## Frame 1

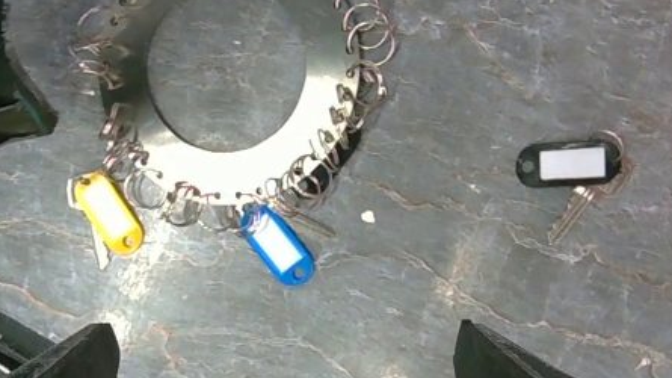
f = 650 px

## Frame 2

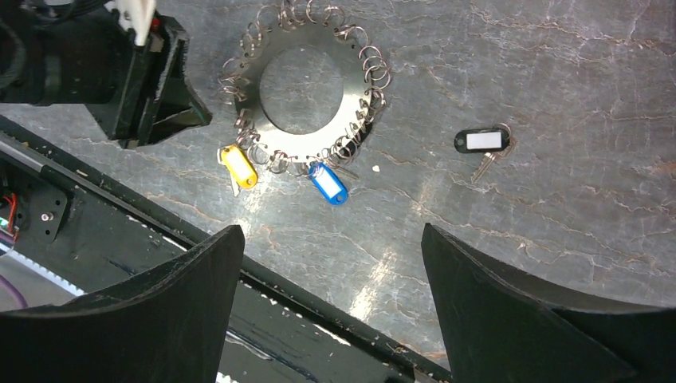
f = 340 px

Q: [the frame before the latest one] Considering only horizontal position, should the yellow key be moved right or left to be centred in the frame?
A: Right
